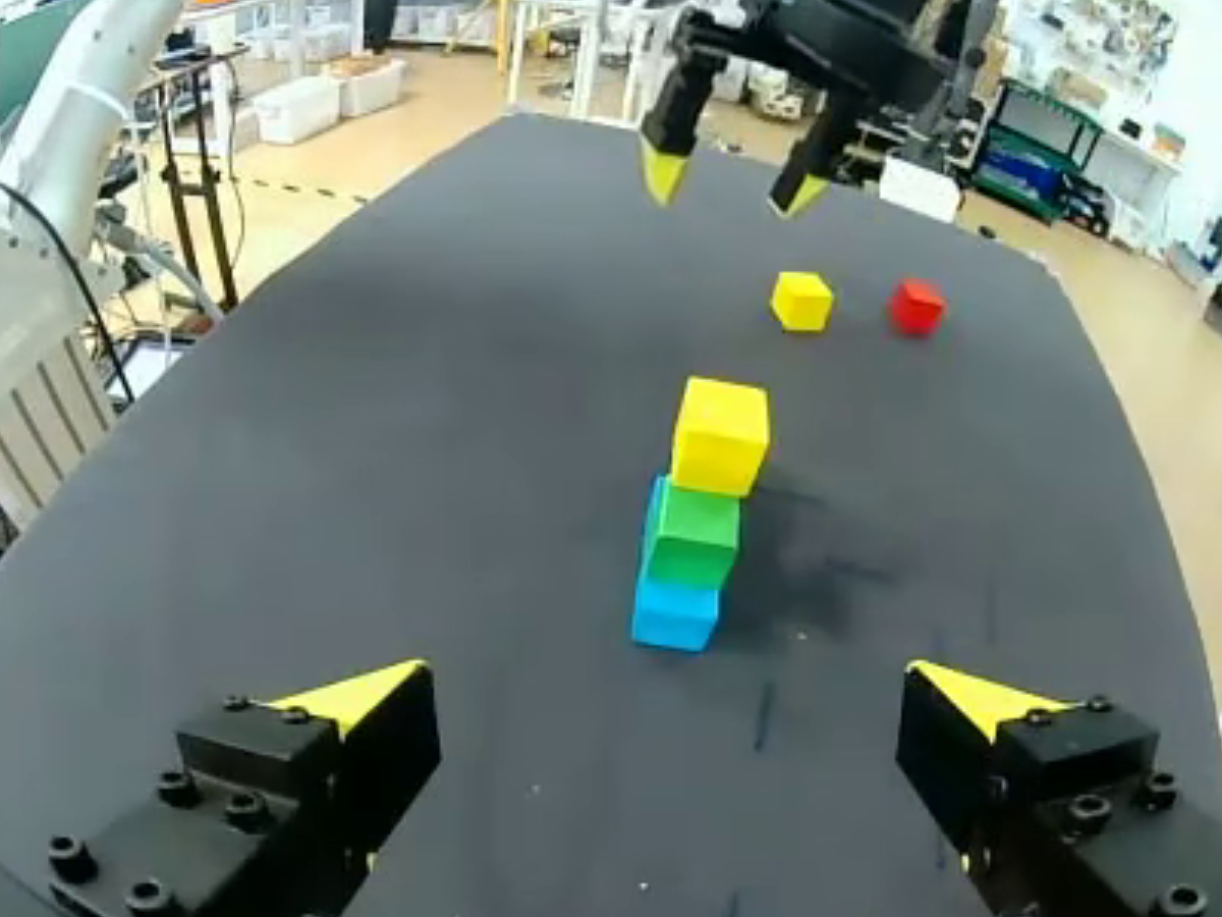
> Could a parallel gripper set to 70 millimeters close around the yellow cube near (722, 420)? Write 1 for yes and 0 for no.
1
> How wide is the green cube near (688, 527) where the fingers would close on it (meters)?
About 0.032 meters.
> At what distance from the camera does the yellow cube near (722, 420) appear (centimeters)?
About 23.1 centimeters.
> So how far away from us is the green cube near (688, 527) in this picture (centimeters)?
About 23.3 centimeters.
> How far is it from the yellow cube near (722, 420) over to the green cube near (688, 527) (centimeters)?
About 4.0 centimeters.
